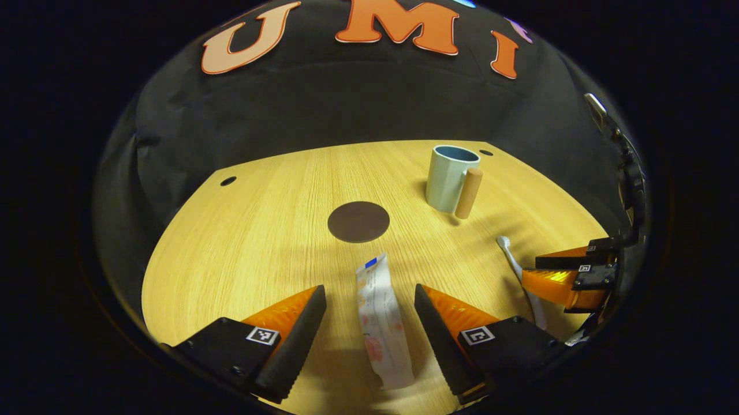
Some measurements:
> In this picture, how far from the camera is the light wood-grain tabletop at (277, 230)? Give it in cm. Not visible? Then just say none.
25.9 cm
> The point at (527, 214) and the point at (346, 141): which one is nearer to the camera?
the point at (527, 214)
